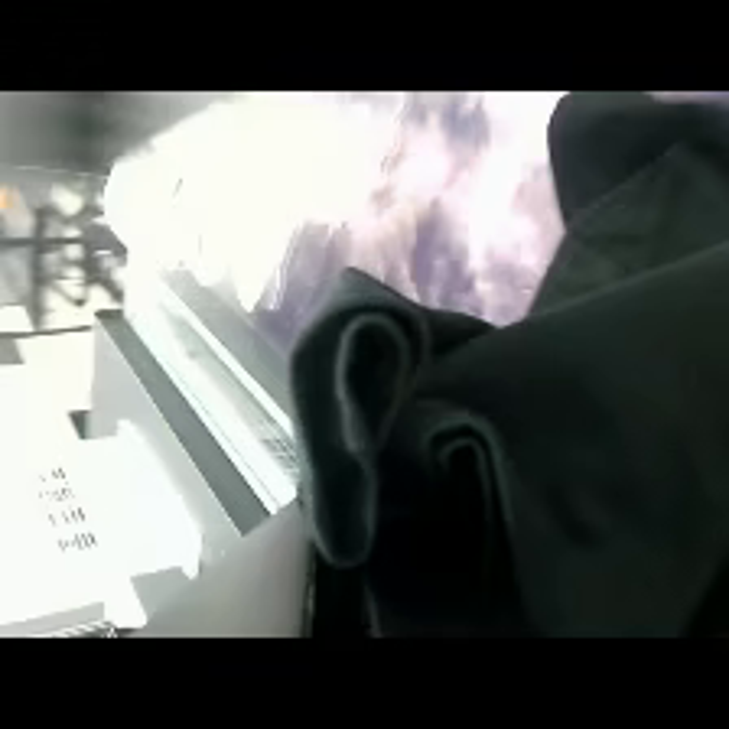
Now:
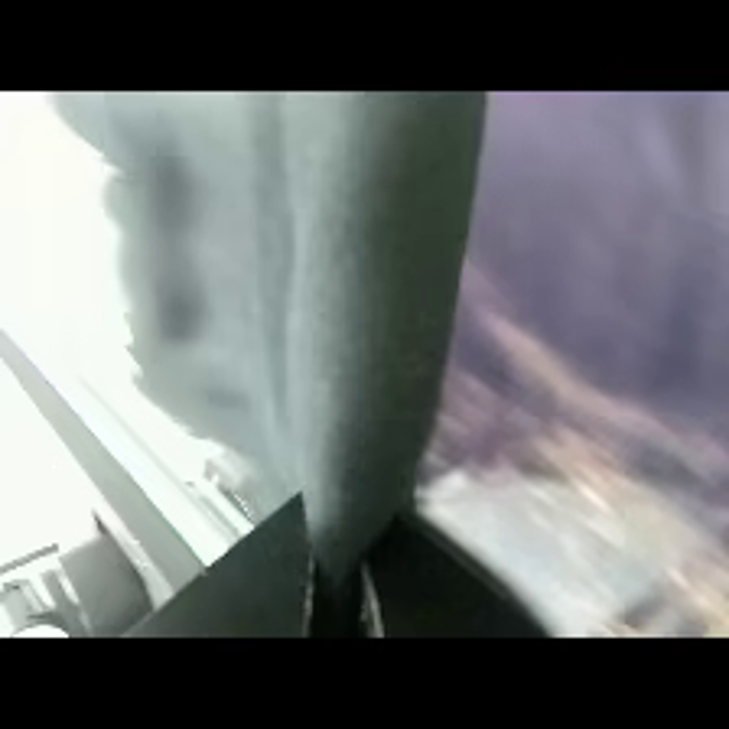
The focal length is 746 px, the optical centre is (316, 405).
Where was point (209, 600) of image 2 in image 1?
on the gripper
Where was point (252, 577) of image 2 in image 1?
on the gripper
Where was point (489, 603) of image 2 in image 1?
on the gripper
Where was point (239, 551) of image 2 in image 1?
on the gripper
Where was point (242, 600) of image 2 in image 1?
on the gripper
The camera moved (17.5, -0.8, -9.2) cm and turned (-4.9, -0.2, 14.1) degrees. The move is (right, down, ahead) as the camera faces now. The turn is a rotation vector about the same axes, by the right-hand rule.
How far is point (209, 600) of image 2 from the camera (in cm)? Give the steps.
Same point in image 1: it moves with the camera, so can't triangulate
Depth by eye ≈ 10.7 cm
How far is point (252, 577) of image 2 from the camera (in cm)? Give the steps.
Same point in image 1: it moves with the camera, so can't triangulate
Depth by eye ≈ 11.4 cm
